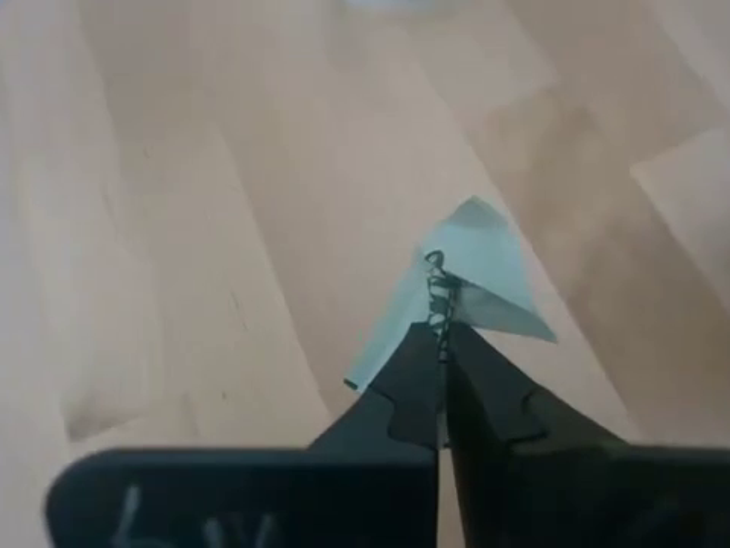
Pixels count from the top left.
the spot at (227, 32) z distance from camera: 9.7 in
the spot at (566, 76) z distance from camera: 8.3 in
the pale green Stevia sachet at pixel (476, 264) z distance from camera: 4.5 in
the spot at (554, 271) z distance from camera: 7.4 in
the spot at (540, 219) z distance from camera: 7.7 in
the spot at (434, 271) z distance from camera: 4.4 in
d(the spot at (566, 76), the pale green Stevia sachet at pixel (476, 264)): 5.6 in
